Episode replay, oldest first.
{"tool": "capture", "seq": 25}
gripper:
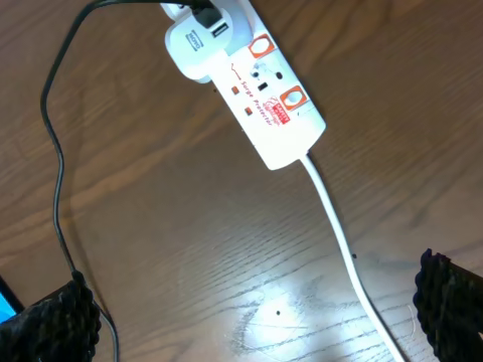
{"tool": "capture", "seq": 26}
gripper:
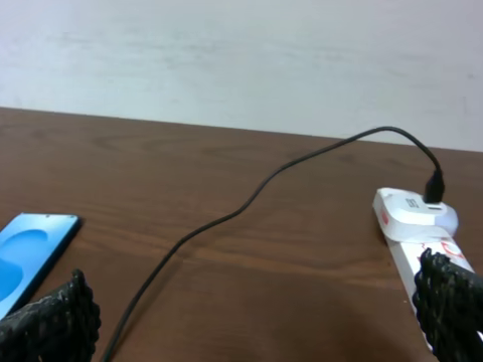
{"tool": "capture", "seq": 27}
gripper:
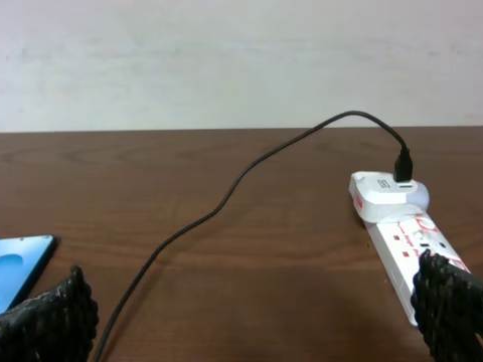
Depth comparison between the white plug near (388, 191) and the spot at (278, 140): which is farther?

the spot at (278, 140)

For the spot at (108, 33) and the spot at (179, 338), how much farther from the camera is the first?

around 28.2cm

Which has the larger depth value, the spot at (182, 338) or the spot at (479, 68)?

the spot at (479, 68)

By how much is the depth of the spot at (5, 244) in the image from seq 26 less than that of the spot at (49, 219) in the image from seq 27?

7.4cm

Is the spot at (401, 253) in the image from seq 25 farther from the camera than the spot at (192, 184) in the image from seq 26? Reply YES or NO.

NO

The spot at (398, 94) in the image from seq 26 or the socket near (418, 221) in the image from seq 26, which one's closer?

the socket near (418, 221) in the image from seq 26

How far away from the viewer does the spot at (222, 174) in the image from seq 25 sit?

around 33.1cm

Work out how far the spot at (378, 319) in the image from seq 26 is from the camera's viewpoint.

around 28.3cm

